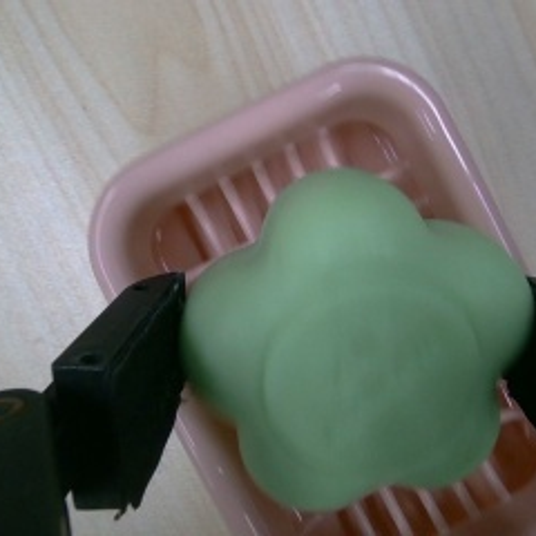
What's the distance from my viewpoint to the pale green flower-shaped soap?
Approx. 6.5 centimetres
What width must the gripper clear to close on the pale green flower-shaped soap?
Approx. 5.1 centimetres
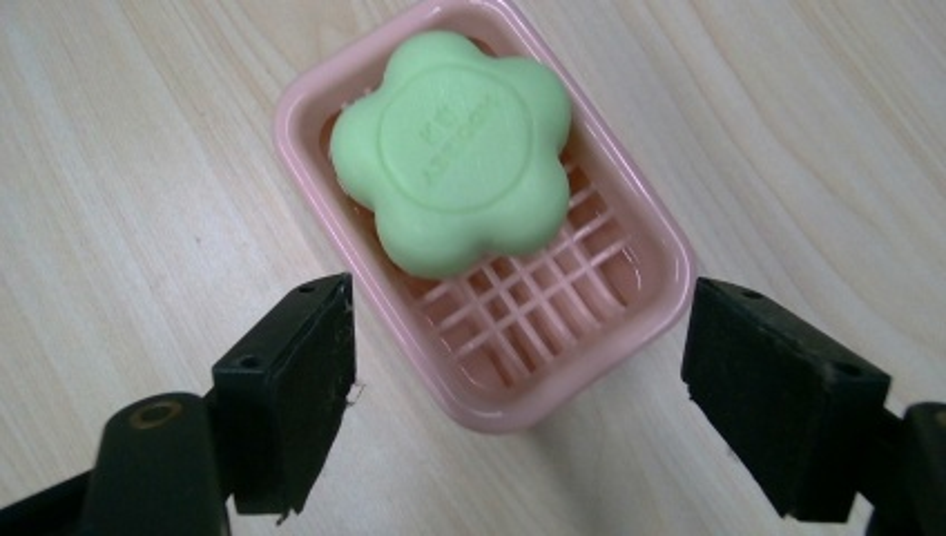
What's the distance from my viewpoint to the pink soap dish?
Approx. 15.9 centimetres
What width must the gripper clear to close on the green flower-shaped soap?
Approx. 5.9 centimetres
